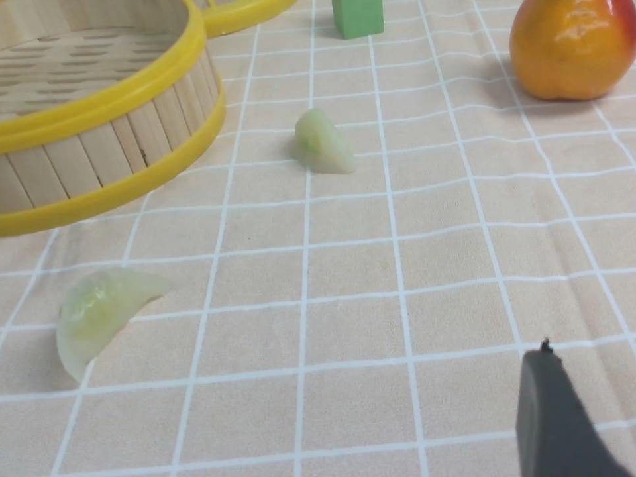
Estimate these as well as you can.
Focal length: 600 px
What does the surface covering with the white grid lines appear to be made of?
Woven fabric
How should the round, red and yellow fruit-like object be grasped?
It should be held gently around its sides so that it does not roll away.
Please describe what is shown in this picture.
Two pale, crescent-like pieces lie on a light cloth with a white grid pattern, near yellow-rimmed round containers, a green object and a red and yellow fruit-like object, with a dark gripper finger at the lower right.
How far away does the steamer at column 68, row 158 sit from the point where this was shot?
34.8 cm
